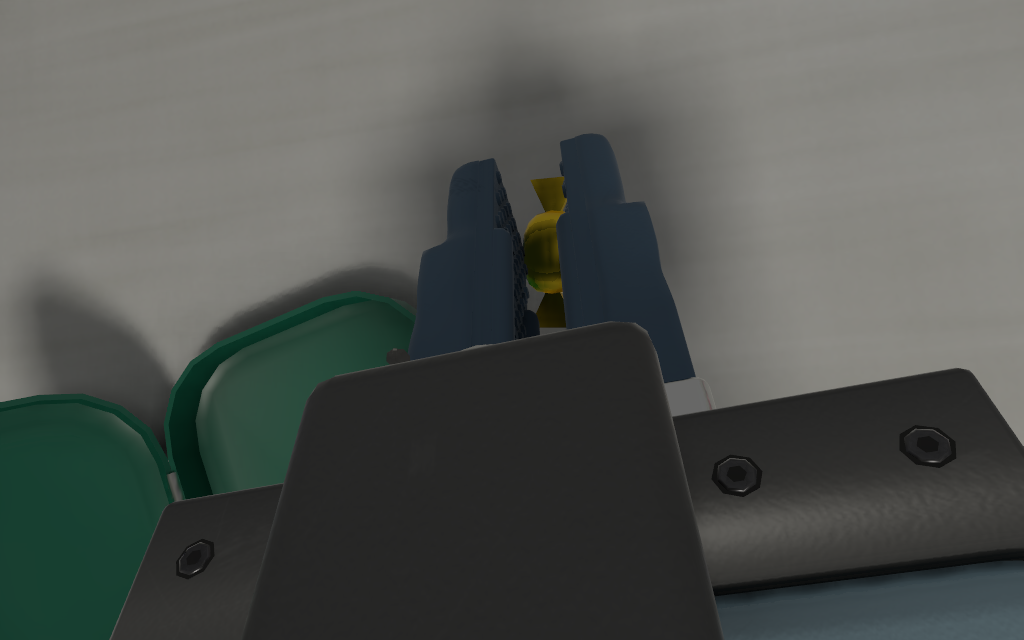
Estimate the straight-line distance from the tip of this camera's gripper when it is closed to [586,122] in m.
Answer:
0.079

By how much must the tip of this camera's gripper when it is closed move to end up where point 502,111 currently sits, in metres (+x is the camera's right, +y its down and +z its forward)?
(-0.010, -0.043, 0.072)

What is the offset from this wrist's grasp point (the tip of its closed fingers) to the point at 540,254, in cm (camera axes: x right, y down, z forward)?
(0.0, 1.3, 0.1)

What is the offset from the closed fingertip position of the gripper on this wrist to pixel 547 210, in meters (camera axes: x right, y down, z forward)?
(0.002, 0.001, 0.006)

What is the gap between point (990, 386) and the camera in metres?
0.196

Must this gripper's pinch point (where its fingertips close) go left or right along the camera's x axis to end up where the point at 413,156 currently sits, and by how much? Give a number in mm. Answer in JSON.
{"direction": "left", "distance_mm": 41}

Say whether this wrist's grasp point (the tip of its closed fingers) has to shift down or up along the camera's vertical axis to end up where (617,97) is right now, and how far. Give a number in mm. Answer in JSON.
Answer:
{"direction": "up", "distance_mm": 45}

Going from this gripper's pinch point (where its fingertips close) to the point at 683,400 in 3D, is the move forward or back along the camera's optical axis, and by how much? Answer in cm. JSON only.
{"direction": "back", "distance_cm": 7.0}

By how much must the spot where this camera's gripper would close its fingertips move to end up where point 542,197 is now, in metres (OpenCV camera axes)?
(0.001, -0.002, 0.007)

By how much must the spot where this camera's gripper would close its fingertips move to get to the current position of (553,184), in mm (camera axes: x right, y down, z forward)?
(3, -5, 5)

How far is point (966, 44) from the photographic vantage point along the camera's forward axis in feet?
0.665

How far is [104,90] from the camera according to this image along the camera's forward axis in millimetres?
257

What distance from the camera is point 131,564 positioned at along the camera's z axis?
0.701 feet

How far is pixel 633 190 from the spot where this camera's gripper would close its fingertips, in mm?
72

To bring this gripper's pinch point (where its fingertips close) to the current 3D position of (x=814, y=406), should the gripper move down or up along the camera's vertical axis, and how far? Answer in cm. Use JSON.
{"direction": "down", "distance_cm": 3.7}

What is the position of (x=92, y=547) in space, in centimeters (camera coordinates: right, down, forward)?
(-13.0, 7.0, 20.8)

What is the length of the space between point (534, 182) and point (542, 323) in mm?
34

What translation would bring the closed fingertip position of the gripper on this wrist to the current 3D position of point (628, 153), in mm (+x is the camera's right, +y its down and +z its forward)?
(31, -27, 64)
